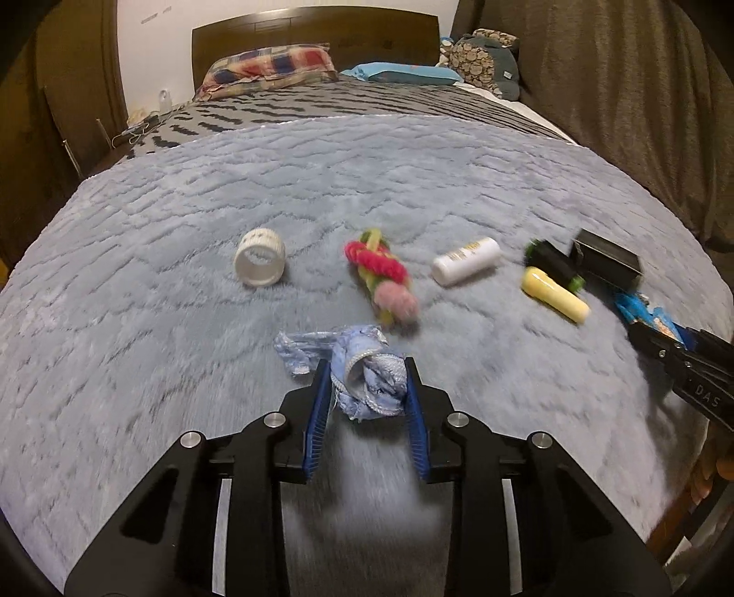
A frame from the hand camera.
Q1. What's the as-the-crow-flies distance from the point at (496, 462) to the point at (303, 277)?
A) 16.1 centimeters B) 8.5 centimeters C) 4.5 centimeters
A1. A) 16.1 centimeters

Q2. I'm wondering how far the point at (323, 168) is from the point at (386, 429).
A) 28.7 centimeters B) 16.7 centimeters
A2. A) 28.7 centimeters

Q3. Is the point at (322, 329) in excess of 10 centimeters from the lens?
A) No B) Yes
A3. B) Yes

